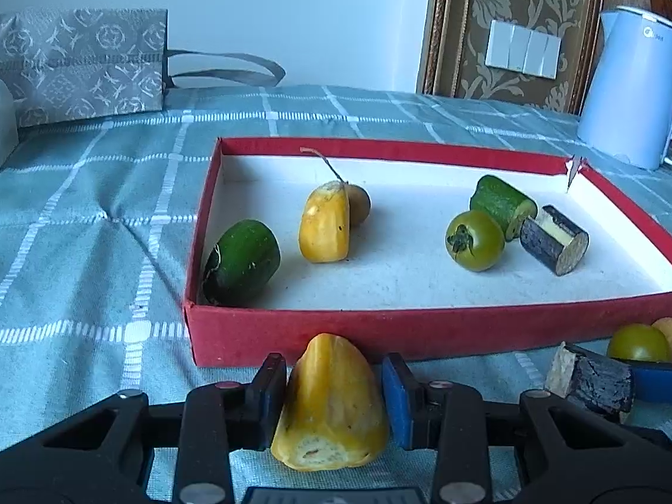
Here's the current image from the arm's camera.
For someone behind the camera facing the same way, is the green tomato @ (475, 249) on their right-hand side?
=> Yes
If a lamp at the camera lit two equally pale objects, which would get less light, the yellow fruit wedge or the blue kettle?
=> The blue kettle
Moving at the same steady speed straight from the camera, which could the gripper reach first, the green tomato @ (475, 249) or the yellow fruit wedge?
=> The yellow fruit wedge
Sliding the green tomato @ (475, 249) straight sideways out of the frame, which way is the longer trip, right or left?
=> Left
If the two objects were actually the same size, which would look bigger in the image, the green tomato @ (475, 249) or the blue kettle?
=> The green tomato
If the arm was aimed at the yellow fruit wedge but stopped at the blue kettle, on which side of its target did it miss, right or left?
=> Right
